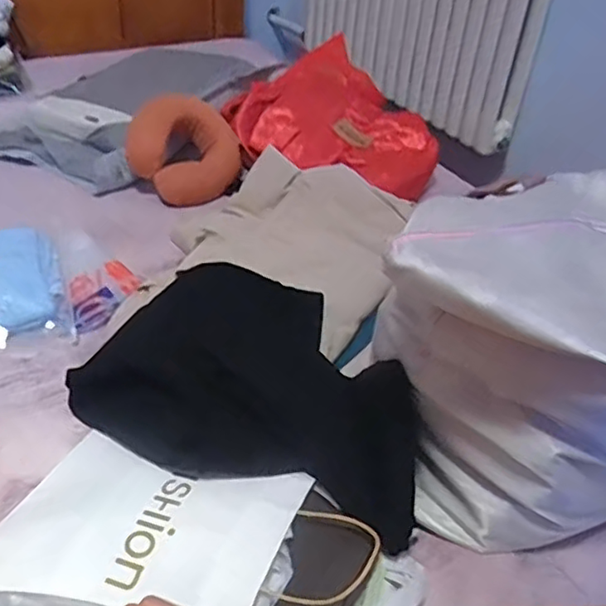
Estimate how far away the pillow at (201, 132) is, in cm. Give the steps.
Endpoints: (125, 152), (241, 152)
Actual size ≈ 25.0 cm
Size in pixels = 241 - 125 = 116 px
Focal length ≈ 610 px
Distance from the camera = focal length · actual size / size in pixels = 610 · 25.0 / 116 = 131.5 cm
